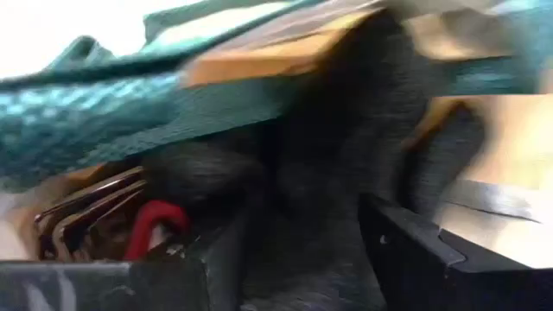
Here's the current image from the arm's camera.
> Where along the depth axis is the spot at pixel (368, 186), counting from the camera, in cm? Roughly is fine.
approximately 11 cm
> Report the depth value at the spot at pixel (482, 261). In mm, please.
approximately 56 mm
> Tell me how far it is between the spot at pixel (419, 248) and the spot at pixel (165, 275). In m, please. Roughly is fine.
approximately 0.06 m
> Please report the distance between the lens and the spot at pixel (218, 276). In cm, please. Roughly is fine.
approximately 7 cm
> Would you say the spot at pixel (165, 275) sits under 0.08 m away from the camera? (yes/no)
yes
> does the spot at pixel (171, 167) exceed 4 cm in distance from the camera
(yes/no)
yes
